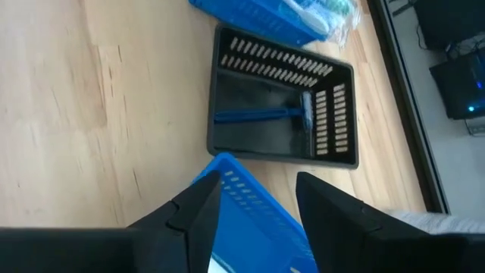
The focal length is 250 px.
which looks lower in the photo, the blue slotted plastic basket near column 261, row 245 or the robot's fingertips The blue slotted plastic basket near column 261, row 245
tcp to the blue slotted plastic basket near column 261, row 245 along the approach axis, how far Around 3.6 in
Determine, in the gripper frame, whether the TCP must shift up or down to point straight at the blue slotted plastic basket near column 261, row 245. Down
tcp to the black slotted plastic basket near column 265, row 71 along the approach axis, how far Around 6.9 in
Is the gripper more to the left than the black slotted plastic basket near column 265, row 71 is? Yes
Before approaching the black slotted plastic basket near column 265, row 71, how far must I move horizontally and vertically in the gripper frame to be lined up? 0.6 in to the right, 1.2 in up
